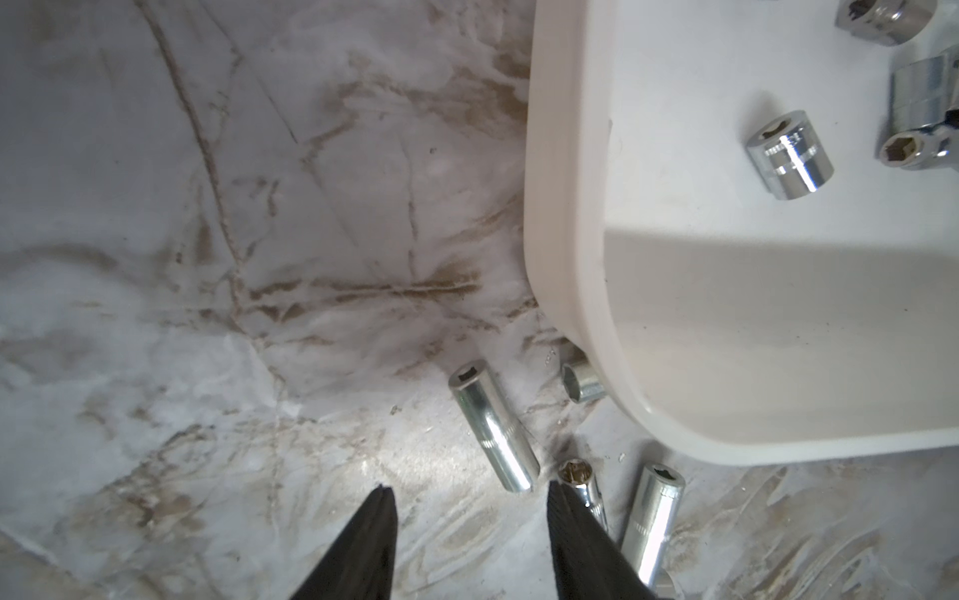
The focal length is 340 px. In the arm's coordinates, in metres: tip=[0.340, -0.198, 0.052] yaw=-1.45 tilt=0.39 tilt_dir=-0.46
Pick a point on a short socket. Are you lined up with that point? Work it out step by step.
Short socket: at (583, 385)
Where the gripper would land: (452, 432)
Offset right in the image ≈ 0.048 m
Offset up in the image ≈ 0.019 m
Image right, in the arm's axes = (cos(yaw), sin(yaw)) = (cos(-1.45), sin(-1.45)) = (0.121, -0.993)
Image up, in the arm's axes = (-sin(yaw), cos(yaw)) = (0.993, 0.121)
Move = offset right × image right + offset up × image up = 0.048 × (0.121, -0.993) + 0.019 × (0.993, 0.121) = (0.025, -0.045) m
Goal = tip + move = (0.340, -0.198) + (0.025, -0.045) = (0.365, -0.243) m
Distance to move = √(0.025² + (-0.045)²) = 0.051 m
Lined up (within 0.02 m)? 0.051 ≥ 0.02, so no
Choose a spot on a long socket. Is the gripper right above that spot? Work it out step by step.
Long socket: at (493, 427)
Where the gripper would land: (452, 432)
Offset right in the image ≈ 0.013 m
Offset up in the image ≈ 0.006 m
Image right, in the arm's axes = (cos(yaw), sin(yaw)) = (cos(-1.45), sin(-1.45)) = (0.121, -0.993)
Image up, in the arm's axes = (-sin(yaw), cos(yaw)) = (0.993, 0.121)
Move = offset right × image right + offset up × image up = 0.013 × (0.121, -0.993) + 0.006 × (0.993, 0.121) = (0.008, -0.012) m
Goal = tip + move = (0.340, -0.198) + (0.008, -0.012) = (0.348, -0.210) m
Distance to move = √(0.008² + (-0.012)²) = 0.014 m
Lined up (within 0.02 m)? 0.014 < 0.02, so yes
